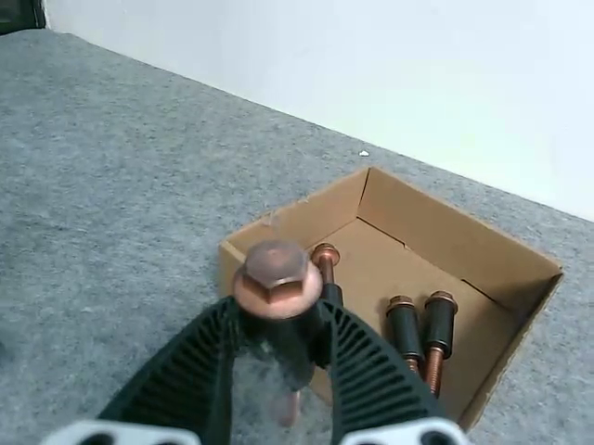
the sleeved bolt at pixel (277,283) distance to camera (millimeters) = 96
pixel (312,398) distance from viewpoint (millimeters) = 226
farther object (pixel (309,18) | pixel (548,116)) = pixel (309,18)
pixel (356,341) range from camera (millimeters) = 102
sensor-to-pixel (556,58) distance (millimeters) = 360
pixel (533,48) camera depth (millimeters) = 365
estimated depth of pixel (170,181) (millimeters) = 371
